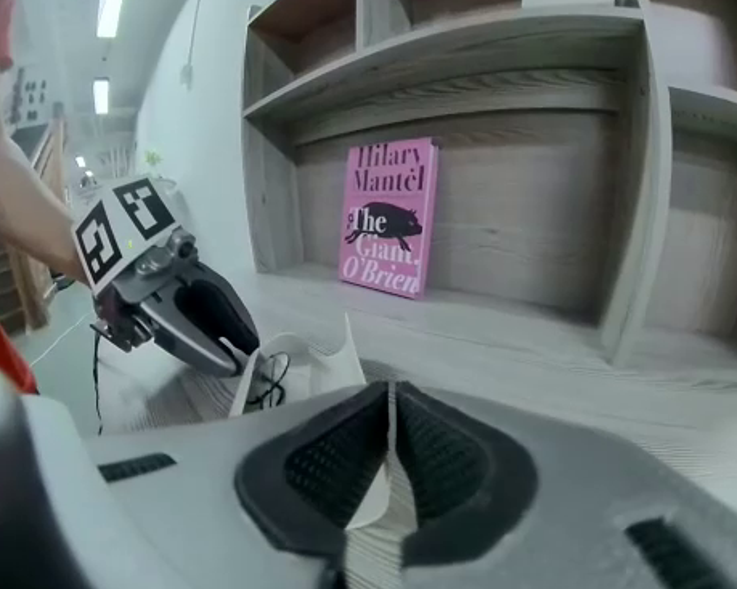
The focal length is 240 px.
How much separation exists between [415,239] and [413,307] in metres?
0.099

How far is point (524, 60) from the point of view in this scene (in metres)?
0.172

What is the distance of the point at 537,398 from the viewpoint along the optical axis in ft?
0.567

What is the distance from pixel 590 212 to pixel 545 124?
0.132 m

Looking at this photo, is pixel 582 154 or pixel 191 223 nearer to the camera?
pixel 582 154

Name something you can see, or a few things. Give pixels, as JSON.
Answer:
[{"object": "raised lid", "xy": [376, 479]}]

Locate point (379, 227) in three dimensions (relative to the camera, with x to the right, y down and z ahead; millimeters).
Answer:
(17, -108, 380)

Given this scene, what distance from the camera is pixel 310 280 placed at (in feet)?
1.563

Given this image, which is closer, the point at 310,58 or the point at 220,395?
the point at 220,395

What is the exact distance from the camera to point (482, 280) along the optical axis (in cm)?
35.9

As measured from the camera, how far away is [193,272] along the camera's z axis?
22.6cm

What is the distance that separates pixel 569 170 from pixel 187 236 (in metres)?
0.448

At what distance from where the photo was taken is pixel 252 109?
14.24 inches

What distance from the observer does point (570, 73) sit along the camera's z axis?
161 millimetres

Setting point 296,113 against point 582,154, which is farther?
point 296,113

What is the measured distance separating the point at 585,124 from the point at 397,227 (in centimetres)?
30.2

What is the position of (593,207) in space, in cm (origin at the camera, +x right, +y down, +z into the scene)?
(28.8, -10.5, 22.4)

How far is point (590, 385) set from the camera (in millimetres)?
168
